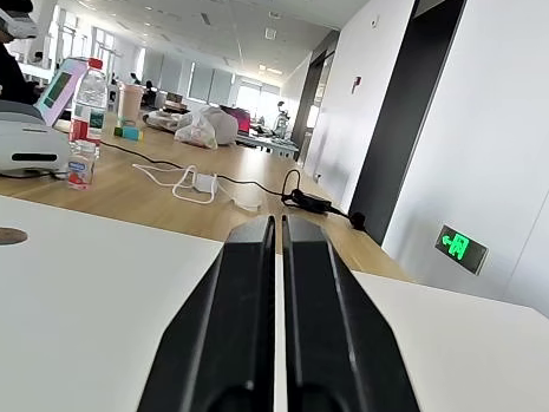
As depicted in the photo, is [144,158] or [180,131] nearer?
[144,158]

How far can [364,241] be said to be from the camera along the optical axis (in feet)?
2.360

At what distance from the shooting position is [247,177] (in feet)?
3.426

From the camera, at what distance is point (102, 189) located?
2.051ft

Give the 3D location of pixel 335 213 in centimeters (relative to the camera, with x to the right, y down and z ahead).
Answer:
(15.3, 1.8, 88.4)

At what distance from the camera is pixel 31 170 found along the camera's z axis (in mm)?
608

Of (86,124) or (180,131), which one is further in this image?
(180,131)

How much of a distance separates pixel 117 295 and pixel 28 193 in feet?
1.014

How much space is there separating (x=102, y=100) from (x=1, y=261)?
52.9 centimetres

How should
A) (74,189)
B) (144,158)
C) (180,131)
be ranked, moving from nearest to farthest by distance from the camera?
(74,189) < (144,158) < (180,131)

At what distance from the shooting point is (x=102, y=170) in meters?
0.743

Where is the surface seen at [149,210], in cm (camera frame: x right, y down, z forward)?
(-20.1, 0.8, 58.3)

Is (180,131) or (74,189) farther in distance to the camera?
(180,131)

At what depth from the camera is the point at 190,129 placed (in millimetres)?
1517

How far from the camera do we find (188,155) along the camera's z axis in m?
1.157

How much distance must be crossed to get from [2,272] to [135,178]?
1.431 ft

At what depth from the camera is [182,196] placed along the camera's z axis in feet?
2.305

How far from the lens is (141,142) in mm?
1185

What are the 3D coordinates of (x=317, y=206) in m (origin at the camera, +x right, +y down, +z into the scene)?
(0.104, 0.000, 0.874)

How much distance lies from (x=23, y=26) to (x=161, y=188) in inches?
46.17

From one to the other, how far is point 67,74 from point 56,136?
16.84 inches

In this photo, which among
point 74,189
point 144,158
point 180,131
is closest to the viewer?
point 74,189

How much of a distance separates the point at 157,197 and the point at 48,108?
0.502m
